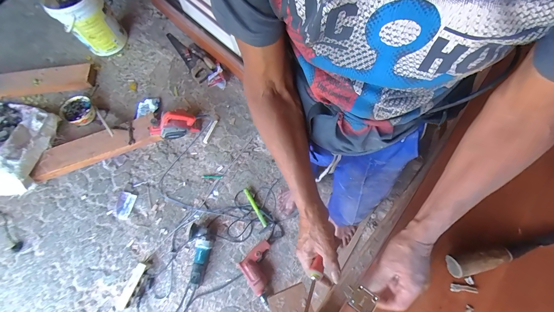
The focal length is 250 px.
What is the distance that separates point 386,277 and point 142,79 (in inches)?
68.73

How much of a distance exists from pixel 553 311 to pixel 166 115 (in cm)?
143.2

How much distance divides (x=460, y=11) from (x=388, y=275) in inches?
15.58

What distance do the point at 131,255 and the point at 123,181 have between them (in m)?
0.384

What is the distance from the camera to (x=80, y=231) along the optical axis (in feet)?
4.176

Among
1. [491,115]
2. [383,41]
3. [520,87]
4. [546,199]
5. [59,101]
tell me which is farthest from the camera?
[59,101]

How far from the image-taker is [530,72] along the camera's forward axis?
27.5 cm

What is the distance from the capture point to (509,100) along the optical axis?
0.314 metres

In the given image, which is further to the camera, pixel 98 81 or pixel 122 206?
pixel 98 81

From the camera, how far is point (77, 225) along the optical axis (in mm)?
1283

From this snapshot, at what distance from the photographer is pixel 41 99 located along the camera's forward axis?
5.053 ft

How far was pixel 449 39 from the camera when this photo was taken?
0.734 ft

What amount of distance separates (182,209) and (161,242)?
18.1 centimetres

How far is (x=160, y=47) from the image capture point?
1728 millimetres

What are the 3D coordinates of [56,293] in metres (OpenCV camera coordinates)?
(-1.018, 0.635, 1.174)

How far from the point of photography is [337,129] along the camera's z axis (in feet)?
1.340

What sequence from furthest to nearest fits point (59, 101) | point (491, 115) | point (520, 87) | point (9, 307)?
1. point (59, 101)
2. point (9, 307)
3. point (491, 115)
4. point (520, 87)

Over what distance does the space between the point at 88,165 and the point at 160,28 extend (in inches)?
42.74

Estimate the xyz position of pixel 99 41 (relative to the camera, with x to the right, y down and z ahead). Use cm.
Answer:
(-114.5, -73.7, 164.0)

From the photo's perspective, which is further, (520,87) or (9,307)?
(9,307)

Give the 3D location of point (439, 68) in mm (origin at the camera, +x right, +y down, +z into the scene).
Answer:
(164, -89, 258)

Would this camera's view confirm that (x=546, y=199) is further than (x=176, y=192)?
No

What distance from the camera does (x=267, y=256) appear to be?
1.181 meters
